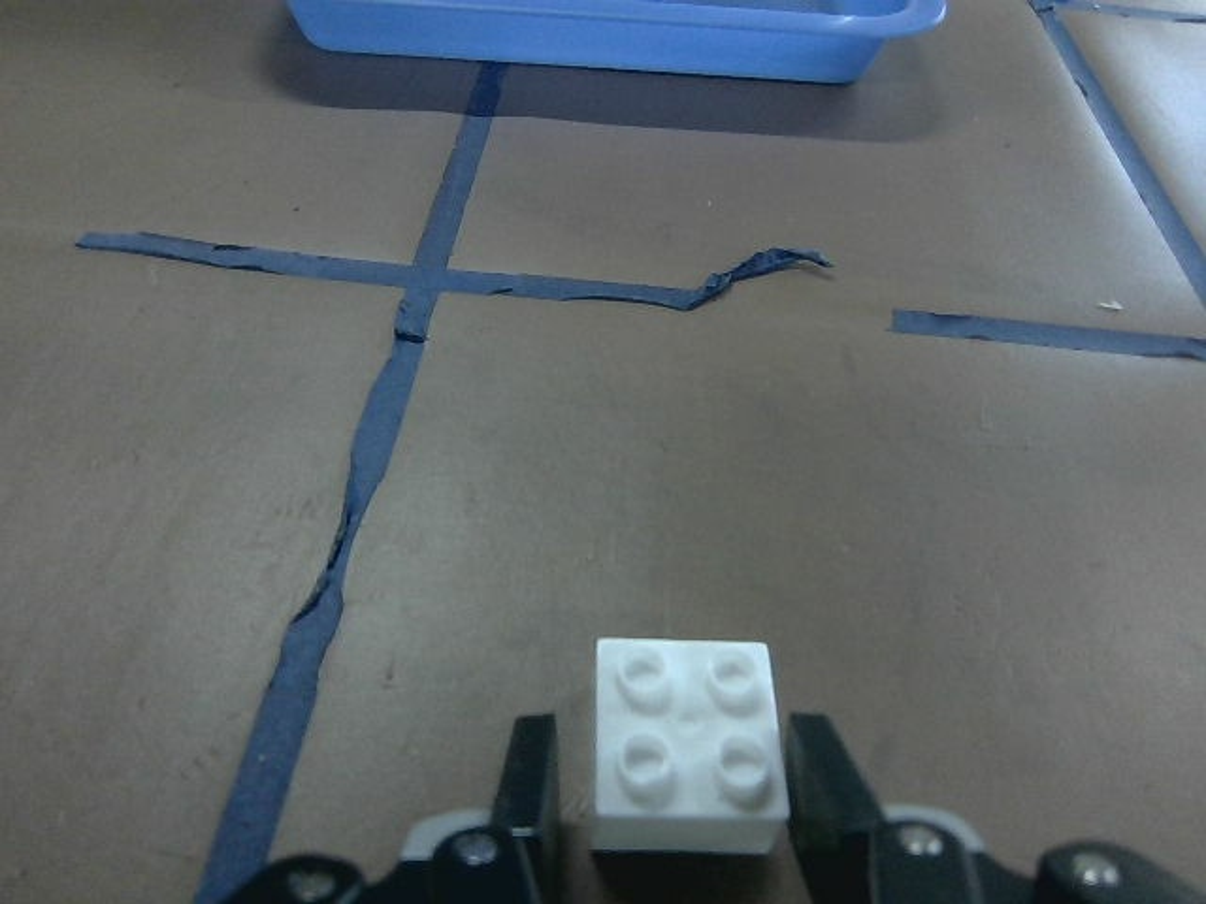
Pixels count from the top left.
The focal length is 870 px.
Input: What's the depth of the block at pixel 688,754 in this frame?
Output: 14.4 centimeters
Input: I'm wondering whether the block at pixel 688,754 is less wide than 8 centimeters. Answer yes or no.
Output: yes
